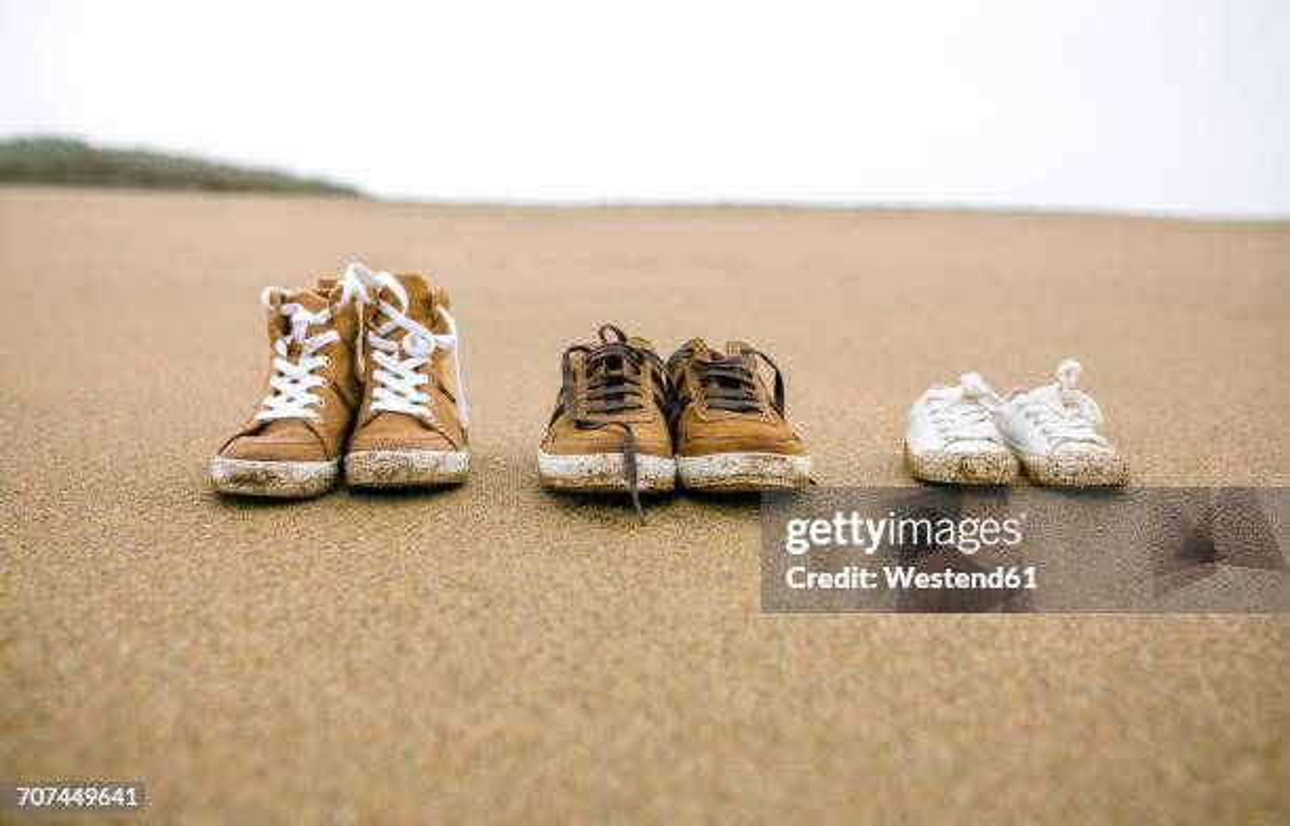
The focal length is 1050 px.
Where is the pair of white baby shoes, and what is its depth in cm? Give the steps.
Pixel: (1012, 435)
Edges: (909, 430), (1113, 445)
Size in the image = √((1113 − 909)² + (445 − 430)²) = 205 px
Actual size ≈ 15.7 cm
Distance = focal length × actual size ÷ size in the image = 1050 × 15.7 ÷ 205 = 80.4 cm
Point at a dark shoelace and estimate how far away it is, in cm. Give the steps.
Pixel: (612, 392)
Edges: (601, 325), (641, 521)
Size in the image = √((641 − 601)² + (521 − 325)²) = 200 px
Actual size ≈ 14.9 cm
Distance = focal length × actual size ÷ size in the image = 1050 × 14.9 ÷ 200 = 78.2 cm
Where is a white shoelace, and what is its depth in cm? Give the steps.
Pixel: (405, 350)
Edges: (361, 264), (462, 428)
Size in the image = √((462 − 361)² + (428 − 264)²) = 193 px
Actual size ≈ 14.5 cm
Distance = focal length × actual size ÷ size in the image = 1050 × 14.5 ÷ 193 = 78.9 cm
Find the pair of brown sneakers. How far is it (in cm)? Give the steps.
Pixel: (669, 420)
Edges: (555, 414), (791, 428)
Size in the image = √((791 − 555)² + (428 − 414)²) = 236 px
Actual size ≈ 16.8 cm
Distance = focal length × actual size ÷ size in the image = 1050 × 16.8 ÷ 236 = 74.7 cm
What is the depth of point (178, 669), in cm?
53.5
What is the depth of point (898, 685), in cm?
53.6
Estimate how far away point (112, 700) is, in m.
0.513
